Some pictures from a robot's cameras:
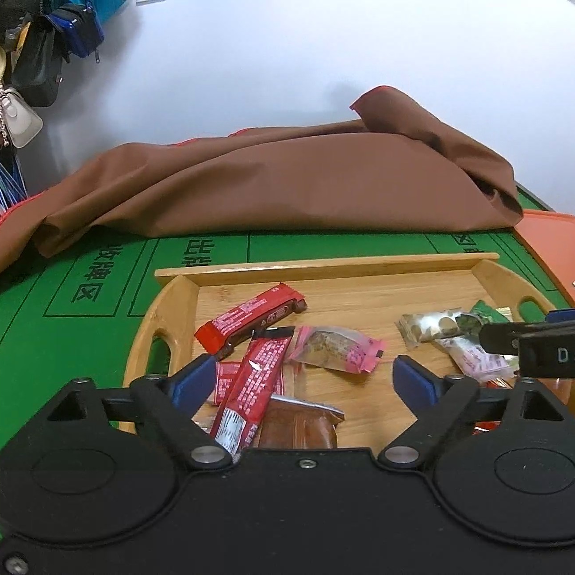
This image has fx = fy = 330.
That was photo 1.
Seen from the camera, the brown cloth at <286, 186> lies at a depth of 38 cm.
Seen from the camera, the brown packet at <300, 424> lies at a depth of 18 cm.
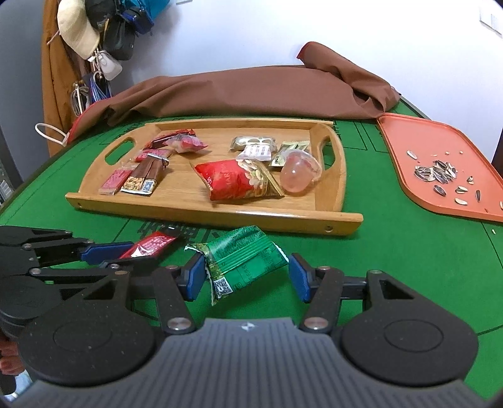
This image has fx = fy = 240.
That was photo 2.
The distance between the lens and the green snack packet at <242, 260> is 14 cm.
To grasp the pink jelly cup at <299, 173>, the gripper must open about 4 cm.
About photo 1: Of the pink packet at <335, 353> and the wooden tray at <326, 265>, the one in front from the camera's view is the pink packet.
